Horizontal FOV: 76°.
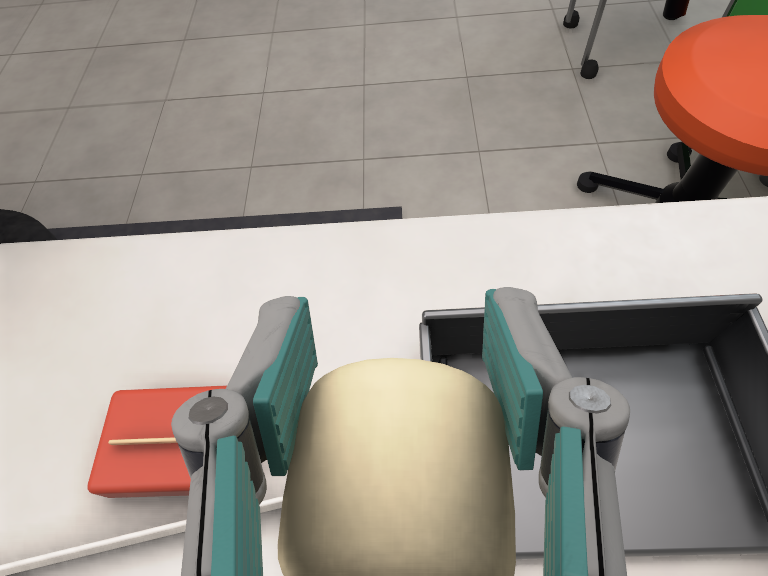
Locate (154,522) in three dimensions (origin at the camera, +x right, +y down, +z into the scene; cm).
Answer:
(-22.0, 22.4, 47.0)

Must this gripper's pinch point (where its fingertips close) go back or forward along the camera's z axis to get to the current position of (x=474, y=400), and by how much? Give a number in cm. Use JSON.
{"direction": "back", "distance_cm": 2.3}

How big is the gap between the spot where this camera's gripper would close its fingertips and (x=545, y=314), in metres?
0.338

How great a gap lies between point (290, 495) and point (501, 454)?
0.159 feet

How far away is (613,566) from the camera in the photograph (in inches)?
2.97

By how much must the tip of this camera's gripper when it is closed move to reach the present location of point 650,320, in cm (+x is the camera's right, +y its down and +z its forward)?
(24.4, 1.2, 32.2)

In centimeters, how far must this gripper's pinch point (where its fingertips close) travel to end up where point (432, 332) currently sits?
33.9

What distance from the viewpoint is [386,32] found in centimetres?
208.4

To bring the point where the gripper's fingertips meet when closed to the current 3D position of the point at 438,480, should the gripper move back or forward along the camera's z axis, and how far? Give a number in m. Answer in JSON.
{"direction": "back", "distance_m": 0.036}

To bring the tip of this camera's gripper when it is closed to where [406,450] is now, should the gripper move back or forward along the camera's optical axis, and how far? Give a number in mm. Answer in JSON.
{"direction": "back", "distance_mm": 34}

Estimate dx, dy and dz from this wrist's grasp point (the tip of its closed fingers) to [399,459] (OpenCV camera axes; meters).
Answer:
(-0.001, 0.017, -0.035)

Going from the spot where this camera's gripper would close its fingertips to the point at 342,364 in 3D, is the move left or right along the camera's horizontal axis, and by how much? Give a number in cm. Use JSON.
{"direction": "left", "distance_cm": 4.9}

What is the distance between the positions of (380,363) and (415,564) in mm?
42

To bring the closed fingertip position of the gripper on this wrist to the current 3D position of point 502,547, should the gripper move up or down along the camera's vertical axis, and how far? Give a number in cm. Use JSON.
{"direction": "down", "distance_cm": 3.6}

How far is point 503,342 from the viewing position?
120 mm

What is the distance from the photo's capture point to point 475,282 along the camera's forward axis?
0.578 m

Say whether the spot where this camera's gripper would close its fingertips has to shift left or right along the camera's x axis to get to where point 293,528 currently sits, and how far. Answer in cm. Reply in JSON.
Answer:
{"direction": "left", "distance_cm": 2.3}

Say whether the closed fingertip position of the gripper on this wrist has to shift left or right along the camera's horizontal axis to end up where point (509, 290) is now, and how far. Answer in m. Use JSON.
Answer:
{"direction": "right", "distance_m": 0.031}

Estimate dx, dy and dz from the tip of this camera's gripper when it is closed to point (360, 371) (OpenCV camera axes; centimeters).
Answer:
(-0.9, 0.1, -2.1)
